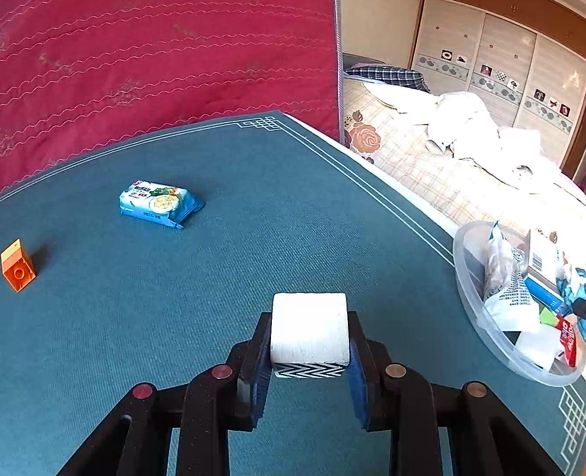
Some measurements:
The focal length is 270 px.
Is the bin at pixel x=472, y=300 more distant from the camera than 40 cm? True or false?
False.

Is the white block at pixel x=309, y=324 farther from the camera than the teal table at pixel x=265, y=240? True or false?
False.

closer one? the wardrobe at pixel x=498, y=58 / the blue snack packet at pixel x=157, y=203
blue snack packet

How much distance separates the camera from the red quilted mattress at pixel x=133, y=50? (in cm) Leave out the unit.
40.1

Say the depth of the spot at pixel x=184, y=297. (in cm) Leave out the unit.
20.6

